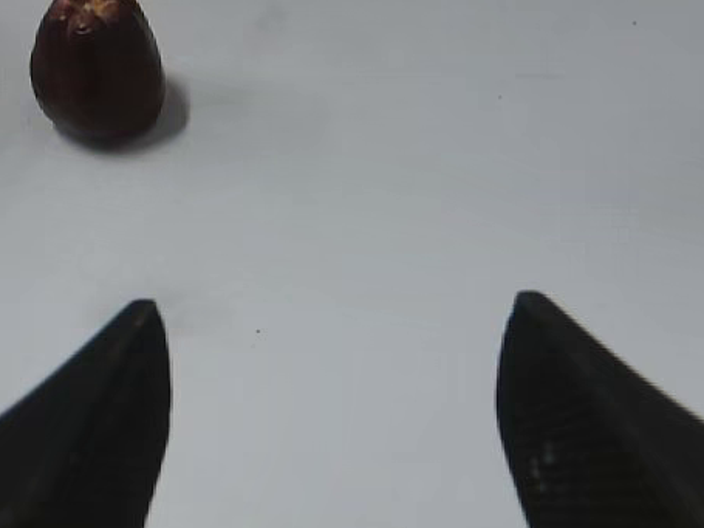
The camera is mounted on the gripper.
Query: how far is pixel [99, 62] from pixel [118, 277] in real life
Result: roughly 10.1 centimeters
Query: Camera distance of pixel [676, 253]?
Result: roughly 35.1 centimeters
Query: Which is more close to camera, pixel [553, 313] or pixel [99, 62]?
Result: pixel [553, 313]
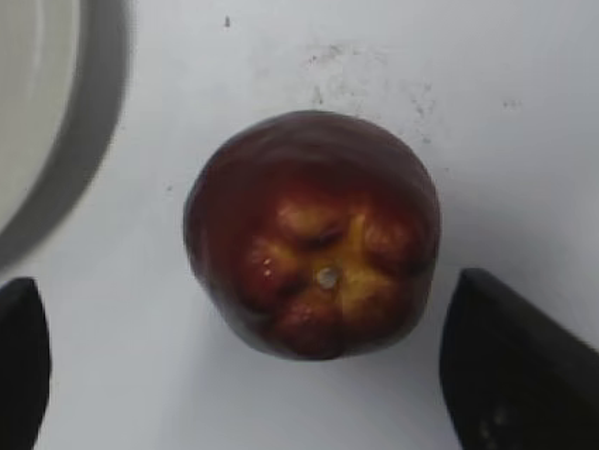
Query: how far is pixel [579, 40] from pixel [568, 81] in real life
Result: roughly 0.9 centimeters
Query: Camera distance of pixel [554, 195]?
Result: roughly 15.3 centimeters
